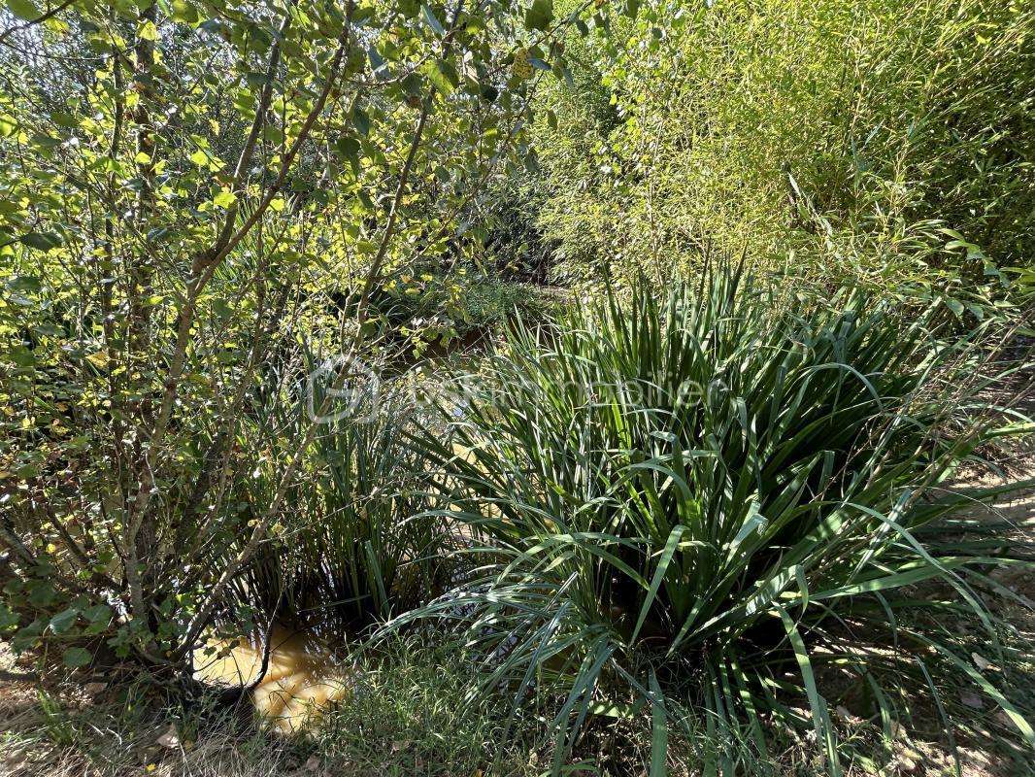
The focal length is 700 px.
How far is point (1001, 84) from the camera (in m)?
2.69
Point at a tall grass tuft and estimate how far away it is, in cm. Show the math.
Position in the image: (354, 527)
Opposite edges: (317, 624), (400, 399)
Size in pixels = √((400 − 317)² + (624 − 399)²) = 240 px
Actual size ≈ 75.0 cm
Depth = focal length × actual size ÷ size in pixels = 700 × 75.0 ÷ 240 = 218.8 cm
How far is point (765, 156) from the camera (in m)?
2.98
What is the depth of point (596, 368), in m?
2.17
